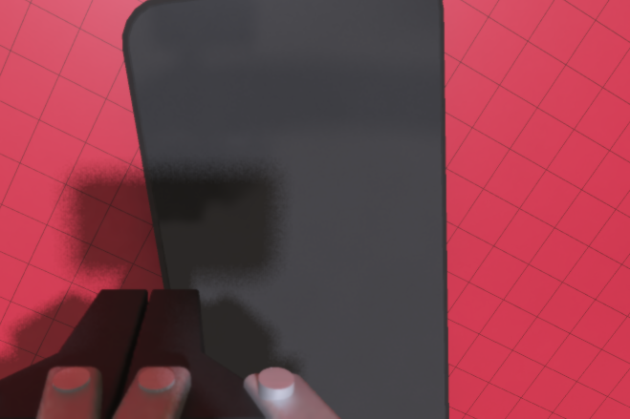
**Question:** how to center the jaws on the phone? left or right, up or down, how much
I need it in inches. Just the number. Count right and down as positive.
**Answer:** [1.3, -0.6]

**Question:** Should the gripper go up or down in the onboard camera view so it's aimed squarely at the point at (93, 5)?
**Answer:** up

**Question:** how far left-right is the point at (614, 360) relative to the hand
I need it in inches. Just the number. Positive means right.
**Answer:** 5.2

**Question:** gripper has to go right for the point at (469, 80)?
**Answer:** Yep

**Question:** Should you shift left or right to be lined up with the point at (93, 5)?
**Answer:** left

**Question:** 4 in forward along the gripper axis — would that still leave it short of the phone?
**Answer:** Nope

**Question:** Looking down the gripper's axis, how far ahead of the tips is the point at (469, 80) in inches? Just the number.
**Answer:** 2.2

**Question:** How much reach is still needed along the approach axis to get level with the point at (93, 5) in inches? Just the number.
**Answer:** 2.1

